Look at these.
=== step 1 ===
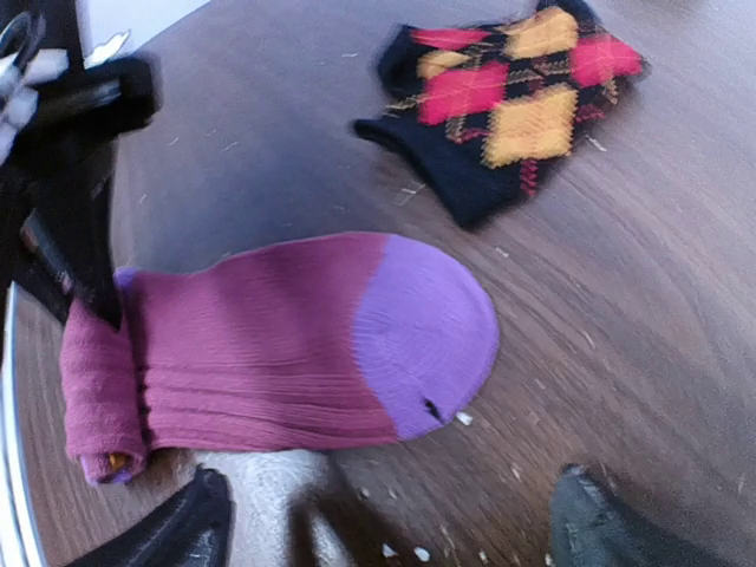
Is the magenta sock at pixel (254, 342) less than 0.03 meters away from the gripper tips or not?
No.
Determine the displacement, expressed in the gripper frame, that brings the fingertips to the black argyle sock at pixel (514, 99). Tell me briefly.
Go 0.056 meters right, 0.097 meters up and 0.116 meters forward.
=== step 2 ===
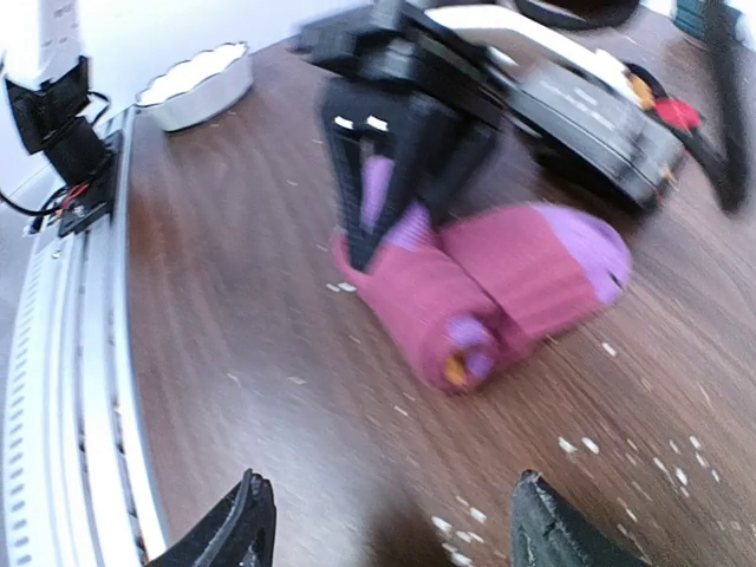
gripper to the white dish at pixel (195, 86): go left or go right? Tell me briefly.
Easy: left.
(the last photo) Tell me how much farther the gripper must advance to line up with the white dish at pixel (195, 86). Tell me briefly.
0.312 meters along the approach axis.
